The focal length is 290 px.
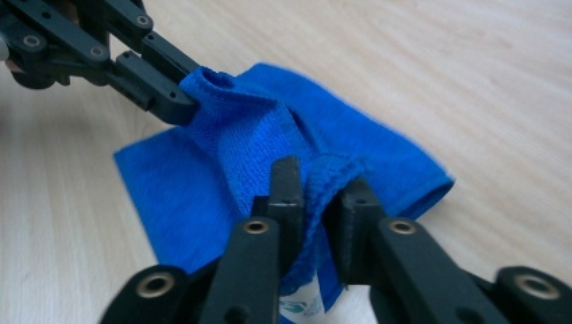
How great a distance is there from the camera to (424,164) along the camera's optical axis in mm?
156

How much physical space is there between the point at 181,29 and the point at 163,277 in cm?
31.5

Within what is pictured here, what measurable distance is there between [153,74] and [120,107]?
12.7cm

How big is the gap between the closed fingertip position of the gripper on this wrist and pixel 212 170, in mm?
90

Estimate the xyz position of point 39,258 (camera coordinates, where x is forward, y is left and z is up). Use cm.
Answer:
(16.4, 13.8, -5.5)

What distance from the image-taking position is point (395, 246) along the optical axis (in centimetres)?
6.0

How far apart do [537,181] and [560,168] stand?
1.9 centimetres

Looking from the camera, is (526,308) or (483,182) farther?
(483,182)

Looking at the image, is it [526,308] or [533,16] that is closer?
[526,308]

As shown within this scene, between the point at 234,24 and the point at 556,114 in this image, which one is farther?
the point at 234,24

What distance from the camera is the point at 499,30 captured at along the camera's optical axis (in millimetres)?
262

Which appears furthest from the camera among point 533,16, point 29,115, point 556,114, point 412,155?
point 533,16

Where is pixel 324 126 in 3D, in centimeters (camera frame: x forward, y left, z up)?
(19.4, -2.6, 2.3)

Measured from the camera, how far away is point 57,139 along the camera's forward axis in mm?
222

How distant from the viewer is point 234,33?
11.67 inches

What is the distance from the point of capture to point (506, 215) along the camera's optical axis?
15.6 cm

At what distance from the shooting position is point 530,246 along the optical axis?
0.145 meters

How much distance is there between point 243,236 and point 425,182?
0.376ft

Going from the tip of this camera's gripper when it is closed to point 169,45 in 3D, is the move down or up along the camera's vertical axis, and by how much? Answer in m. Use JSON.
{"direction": "up", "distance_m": 0.067}

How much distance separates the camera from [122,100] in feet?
0.802

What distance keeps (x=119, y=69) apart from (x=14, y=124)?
0.583 feet

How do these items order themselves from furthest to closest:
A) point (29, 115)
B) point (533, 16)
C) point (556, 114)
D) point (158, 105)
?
point (533, 16), point (29, 115), point (556, 114), point (158, 105)

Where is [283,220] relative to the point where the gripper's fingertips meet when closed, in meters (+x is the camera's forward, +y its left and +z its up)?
(-0.038, 0.009, -0.008)

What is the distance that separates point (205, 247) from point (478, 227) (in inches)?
5.69

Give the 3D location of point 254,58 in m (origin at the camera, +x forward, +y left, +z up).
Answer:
(0.266, 0.028, 0.093)

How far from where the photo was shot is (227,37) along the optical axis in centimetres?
29.3

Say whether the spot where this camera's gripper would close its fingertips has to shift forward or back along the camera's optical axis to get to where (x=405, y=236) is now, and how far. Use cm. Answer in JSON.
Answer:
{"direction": "back", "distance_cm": 4.9}
